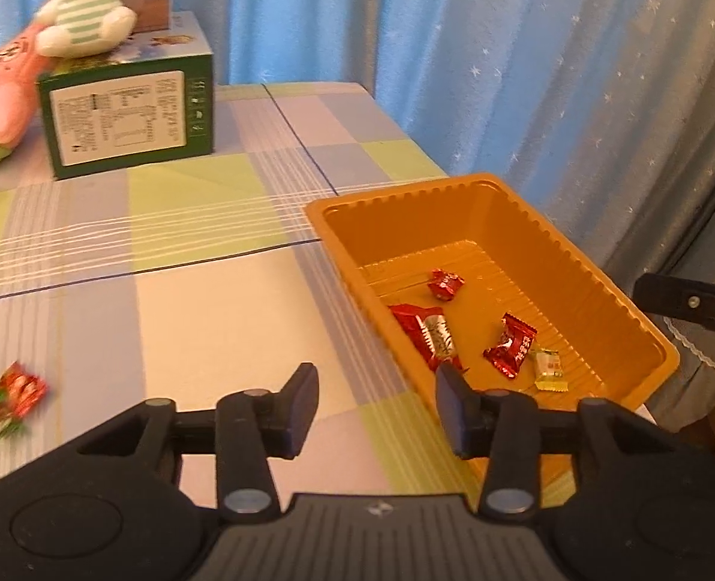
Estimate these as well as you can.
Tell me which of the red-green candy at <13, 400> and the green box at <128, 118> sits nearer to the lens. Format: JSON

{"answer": "red-green candy"}

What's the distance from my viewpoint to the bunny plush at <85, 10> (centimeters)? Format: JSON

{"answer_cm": 33.8}

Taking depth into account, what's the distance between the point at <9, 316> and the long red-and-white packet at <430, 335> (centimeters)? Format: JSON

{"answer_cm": 35.5}

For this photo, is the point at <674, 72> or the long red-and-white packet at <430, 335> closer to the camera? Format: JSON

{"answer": "long red-and-white packet at <430, 335>"}

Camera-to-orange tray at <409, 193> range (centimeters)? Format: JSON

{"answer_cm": 39.7}

